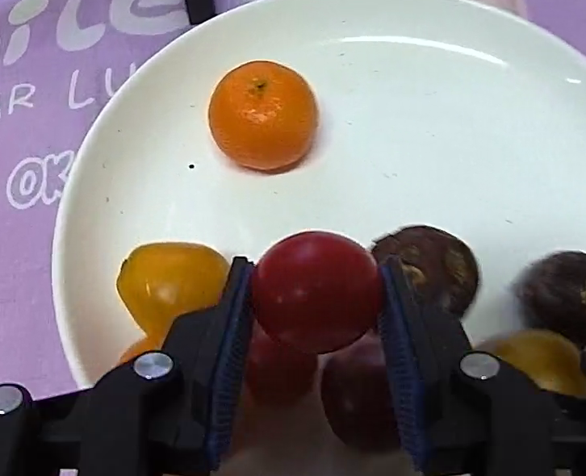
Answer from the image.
[request] How far away does the plate @ column 483, row 121 sit from the point where this was shot? Reply in plain English.
[reply] Estimated at 221 millimetres.
[request] Who's closer to the camera, the spot at pixel column 354, row 125 or the spot at pixel column 288, row 104? Reply in plain English.
[reply] It looks like the spot at pixel column 288, row 104 is nearer.
[request] How far is the spot at pixel column 380, row 428 from where the picture was taken? Reply in plain English.
[reply] The camera is 137 millimetres from the spot at pixel column 380, row 428.
[request] the depth at the spot at pixel column 266, row 472? Reply in plain English.
[reply] Estimated at 154 millimetres.
